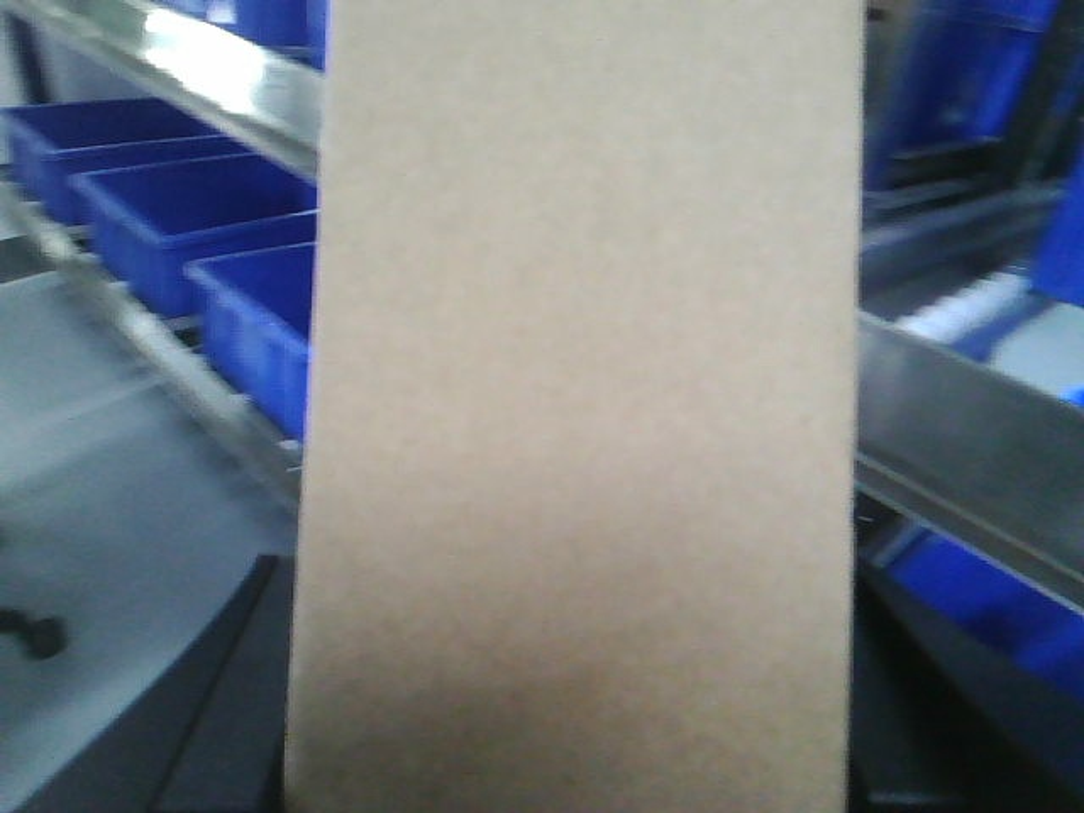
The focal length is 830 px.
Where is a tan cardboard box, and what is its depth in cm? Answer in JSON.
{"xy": [576, 390], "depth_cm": 7.5}
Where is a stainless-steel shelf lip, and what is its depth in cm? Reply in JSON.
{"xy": [974, 447], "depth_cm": 45.8}
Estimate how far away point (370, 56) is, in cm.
7.8
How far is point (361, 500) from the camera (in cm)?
7.7
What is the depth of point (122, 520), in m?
1.559
